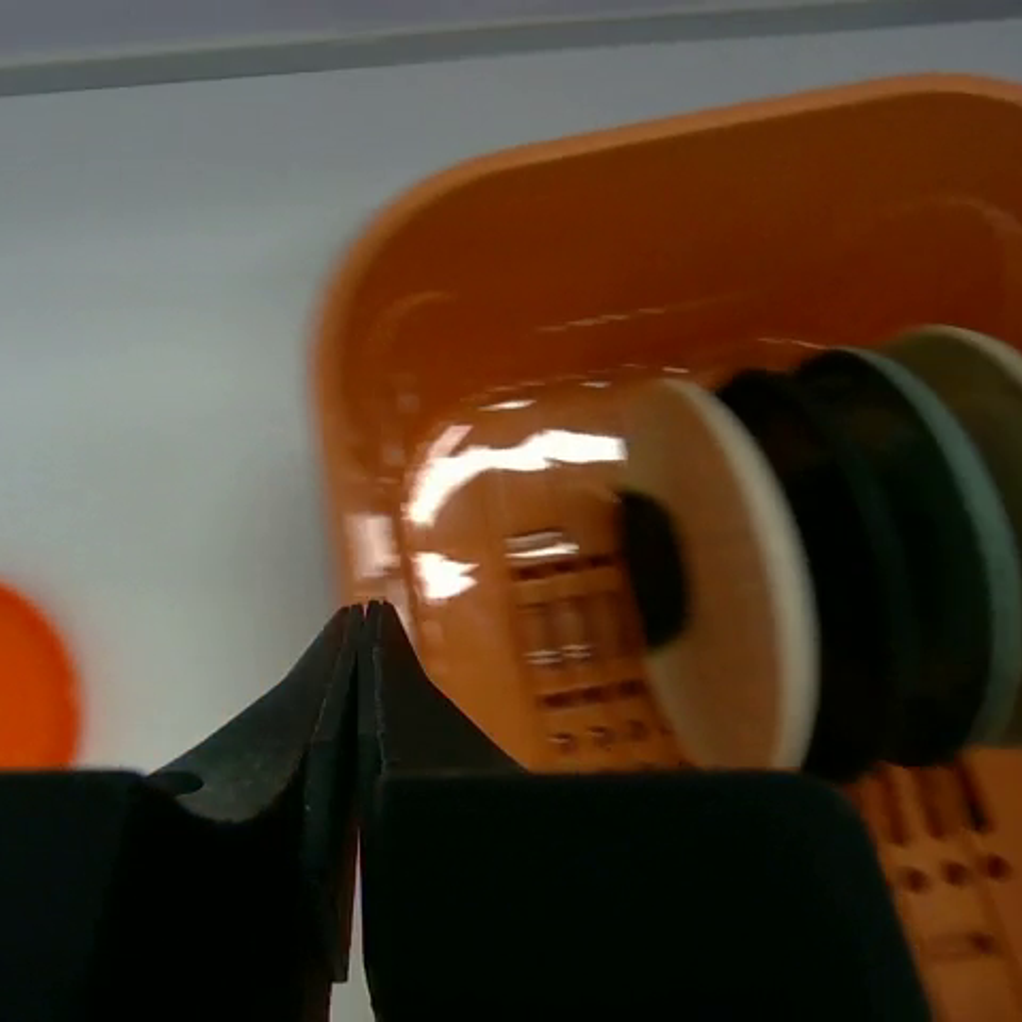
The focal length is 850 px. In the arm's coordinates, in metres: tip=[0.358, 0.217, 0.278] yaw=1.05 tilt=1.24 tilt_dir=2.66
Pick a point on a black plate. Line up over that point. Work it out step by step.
Black plate: pixel (852, 548)
Going straight down, the gripper lands at: (441, 753)
Error right in the picture ≈ 0.123 m
Error up in the picture ≈ 0.039 m
Picture right, in the arm's axes = (cos(yaw), sin(yaw)) = (cos(1.05), sin(1.05)) = (0.498, 0.867)
Picture up, in the arm's axes = (-sin(yaw), cos(yaw)) = (-0.867, 0.498)
Move = error right · picture right + error up · picture up = 0.123 · (0.498, 0.867) + 0.039 · (-0.867, 0.498) = (0.027, 0.126) m
New position = tip + move = (0.358, 0.217) + (0.027, 0.126) = (0.385, 0.343) m
Distance to move = √(0.027² + 0.126²) = 0.129 m
Lined up to begin with (within 0.02 m)? 0.129 ≥ 0.02, so no
